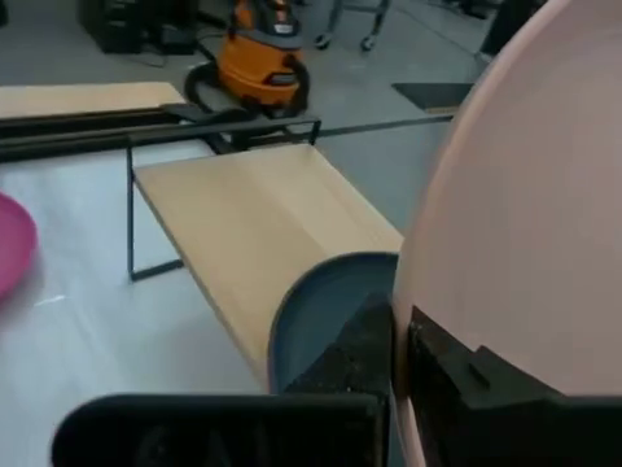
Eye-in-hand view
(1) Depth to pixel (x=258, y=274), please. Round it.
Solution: Roughly 33 cm from the viewpoint.
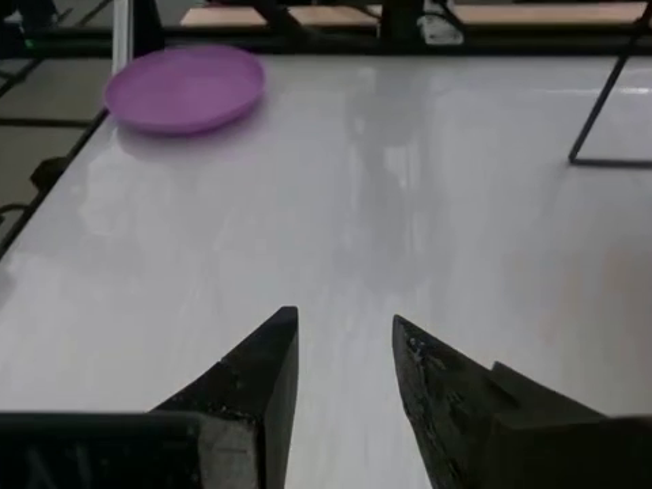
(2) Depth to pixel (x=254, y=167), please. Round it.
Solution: Roughly 45 cm from the viewpoint.
